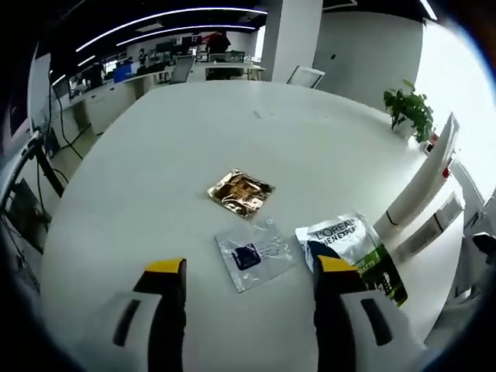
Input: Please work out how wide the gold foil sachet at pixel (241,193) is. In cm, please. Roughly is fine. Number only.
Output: 7
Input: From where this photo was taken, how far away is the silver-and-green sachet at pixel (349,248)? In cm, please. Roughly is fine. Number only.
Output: 15
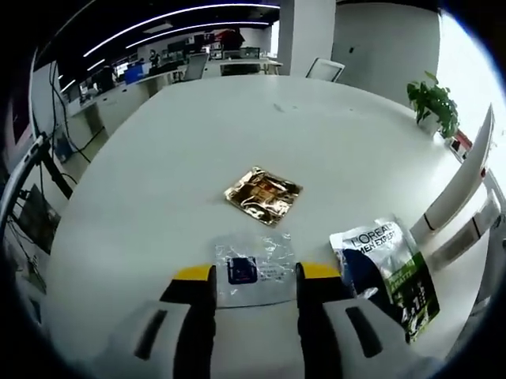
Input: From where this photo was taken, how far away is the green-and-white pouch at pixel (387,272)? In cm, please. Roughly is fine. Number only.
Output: 11
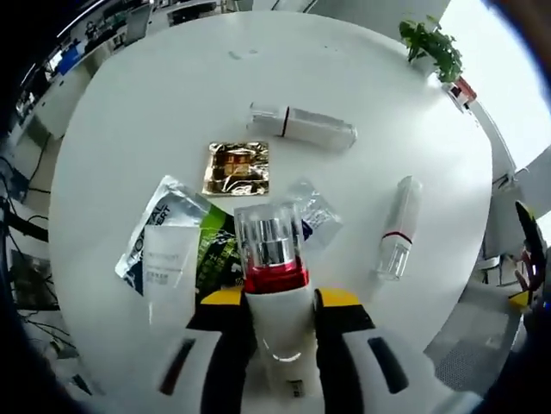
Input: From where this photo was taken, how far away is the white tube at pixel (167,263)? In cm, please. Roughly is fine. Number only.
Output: 13
